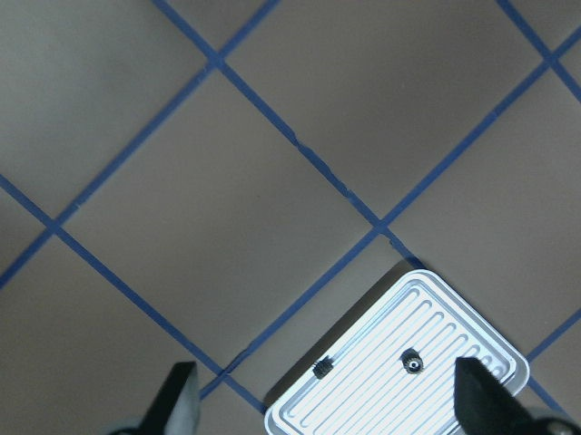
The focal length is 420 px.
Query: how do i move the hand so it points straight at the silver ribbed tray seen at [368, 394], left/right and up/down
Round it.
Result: right: 7 centimeters; down: 18 centimeters
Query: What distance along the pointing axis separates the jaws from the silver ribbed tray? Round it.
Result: 30 centimeters
